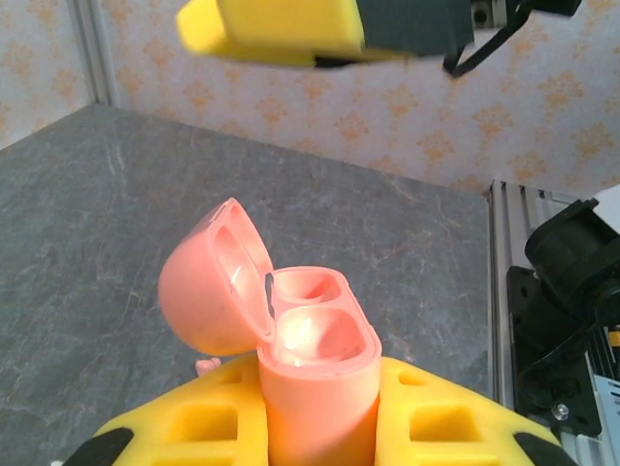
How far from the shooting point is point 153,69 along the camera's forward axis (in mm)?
767

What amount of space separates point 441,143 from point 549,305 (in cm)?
35.3

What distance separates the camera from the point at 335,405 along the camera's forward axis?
0.217 feet

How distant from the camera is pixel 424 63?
2.043 ft

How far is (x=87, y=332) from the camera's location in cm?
40.9

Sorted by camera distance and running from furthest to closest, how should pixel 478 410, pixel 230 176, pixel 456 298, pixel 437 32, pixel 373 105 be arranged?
pixel 373 105, pixel 230 176, pixel 456 298, pixel 437 32, pixel 478 410

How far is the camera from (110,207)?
556 mm

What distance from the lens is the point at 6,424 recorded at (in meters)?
0.339

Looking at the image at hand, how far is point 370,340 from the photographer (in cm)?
7.3

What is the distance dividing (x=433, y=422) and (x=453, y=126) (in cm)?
65.7

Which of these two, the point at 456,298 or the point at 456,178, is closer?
the point at 456,298

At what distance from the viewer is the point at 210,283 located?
0.062m

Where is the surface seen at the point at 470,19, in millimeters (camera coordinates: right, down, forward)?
(51, -68, 135)

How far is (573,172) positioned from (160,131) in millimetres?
657

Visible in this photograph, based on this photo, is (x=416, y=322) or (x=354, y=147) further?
(x=354, y=147)

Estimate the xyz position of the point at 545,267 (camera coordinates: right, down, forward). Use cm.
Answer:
(20.5, 3.0, 37.4)

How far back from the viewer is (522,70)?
589 millimetres

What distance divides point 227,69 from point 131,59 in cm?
19.0

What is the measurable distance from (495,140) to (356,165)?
8.49 inches

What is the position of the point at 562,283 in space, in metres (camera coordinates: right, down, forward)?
(0.209, 0.042, 0.356)

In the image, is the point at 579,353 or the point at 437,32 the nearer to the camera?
the point at 437,32

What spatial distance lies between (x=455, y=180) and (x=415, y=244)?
0.719 ft

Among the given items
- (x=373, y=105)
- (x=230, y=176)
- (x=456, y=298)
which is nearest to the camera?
(x=456, y=298)
